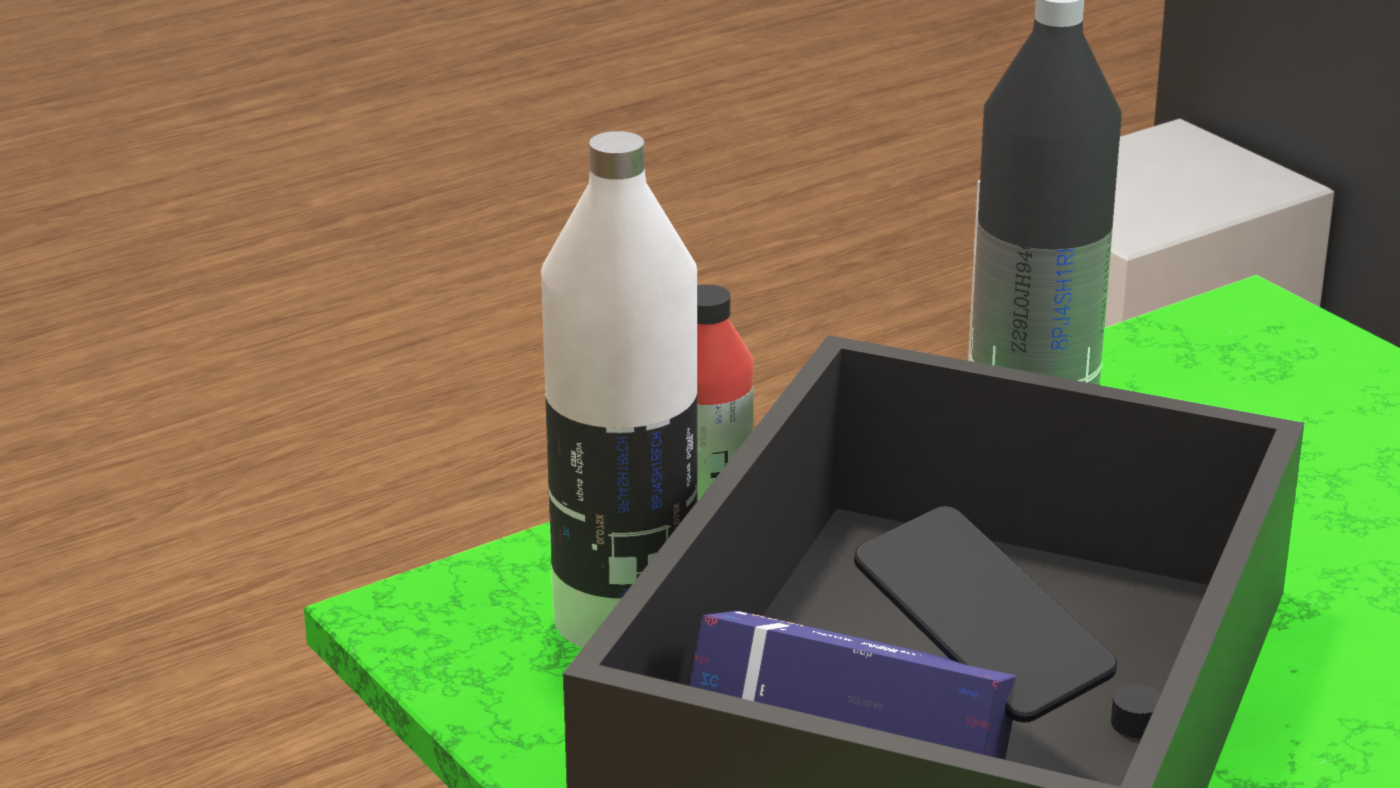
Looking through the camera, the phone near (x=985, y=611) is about 1.45 m away.
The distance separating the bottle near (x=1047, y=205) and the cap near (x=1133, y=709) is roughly 0.36 m.
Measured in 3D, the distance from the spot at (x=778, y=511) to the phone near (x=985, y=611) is 0.19 m.
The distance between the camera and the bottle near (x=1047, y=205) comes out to 1.69 m.
